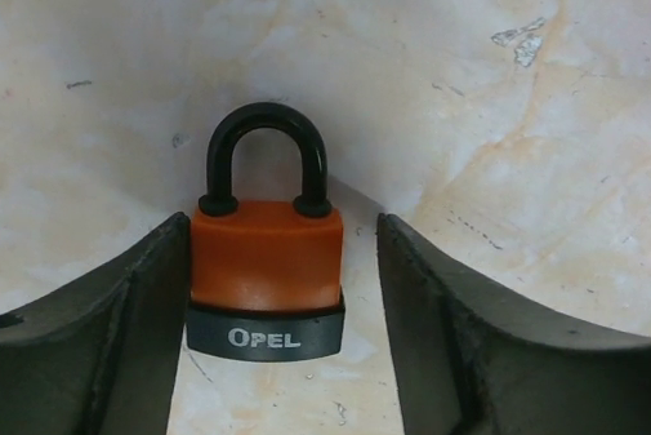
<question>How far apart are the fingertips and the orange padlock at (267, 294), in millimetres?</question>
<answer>Approximately 23 mm.</answer>
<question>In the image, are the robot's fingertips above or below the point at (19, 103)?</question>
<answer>Below.</answer>
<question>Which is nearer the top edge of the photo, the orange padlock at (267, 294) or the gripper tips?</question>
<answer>The gripper tips.</answer>
